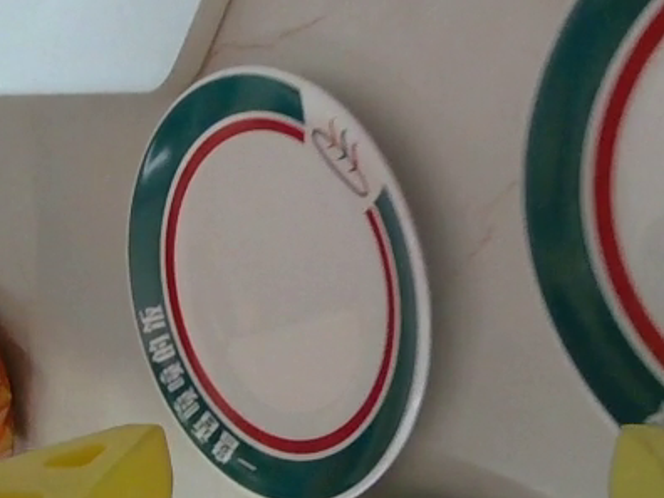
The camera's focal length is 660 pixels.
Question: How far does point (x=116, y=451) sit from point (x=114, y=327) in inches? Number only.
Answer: 12.6

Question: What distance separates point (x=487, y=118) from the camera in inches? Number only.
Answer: 8.2

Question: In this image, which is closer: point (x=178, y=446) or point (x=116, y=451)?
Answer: point (x=116, y=451)

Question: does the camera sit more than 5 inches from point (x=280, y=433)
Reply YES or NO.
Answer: YES.

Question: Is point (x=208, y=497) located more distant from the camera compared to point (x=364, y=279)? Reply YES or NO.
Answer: YES.

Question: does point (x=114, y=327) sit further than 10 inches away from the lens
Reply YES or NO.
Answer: YES.

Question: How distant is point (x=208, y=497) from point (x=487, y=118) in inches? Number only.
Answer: 9.5

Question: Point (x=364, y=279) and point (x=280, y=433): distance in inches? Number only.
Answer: 3.5

